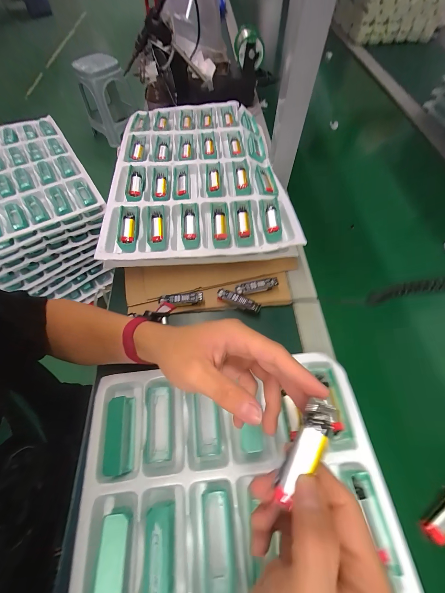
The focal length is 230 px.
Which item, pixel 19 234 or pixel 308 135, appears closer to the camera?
pixel 19 234

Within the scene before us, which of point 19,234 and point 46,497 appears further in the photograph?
point 19,234

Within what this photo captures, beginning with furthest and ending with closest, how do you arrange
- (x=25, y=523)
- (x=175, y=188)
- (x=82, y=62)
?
(x=82, y=62) > (x=175, y=188) > (x=25, y=523)

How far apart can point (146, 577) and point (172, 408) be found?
14.3 centimetres

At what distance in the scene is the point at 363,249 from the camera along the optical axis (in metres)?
0.755

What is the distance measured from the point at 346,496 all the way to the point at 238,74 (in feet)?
2.705

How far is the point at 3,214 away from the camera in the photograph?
517 mm

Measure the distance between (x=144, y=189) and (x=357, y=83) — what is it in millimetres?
1052

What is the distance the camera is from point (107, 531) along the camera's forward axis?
0.232 m

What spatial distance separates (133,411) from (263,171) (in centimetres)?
46.5

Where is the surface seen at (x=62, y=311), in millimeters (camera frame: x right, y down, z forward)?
(-210, 19, 308)

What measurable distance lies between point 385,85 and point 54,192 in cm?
123.9

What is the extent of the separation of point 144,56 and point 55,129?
0.327m

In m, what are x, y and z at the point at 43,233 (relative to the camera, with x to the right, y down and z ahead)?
(-0.400, -0.142, 0.524)

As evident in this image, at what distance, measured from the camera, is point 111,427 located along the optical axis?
27.7cm

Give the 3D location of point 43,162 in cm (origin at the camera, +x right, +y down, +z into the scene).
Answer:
(-44.4, -33.2, 58.2)

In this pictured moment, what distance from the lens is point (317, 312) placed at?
1.210ft

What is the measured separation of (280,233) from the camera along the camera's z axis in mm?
377

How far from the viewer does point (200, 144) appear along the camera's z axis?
0.515 meters

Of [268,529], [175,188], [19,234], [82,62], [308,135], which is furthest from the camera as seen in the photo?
[82,62]

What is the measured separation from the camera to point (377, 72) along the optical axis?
34.04 inches

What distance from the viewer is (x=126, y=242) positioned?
367mm

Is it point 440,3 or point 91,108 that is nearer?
point 440,3
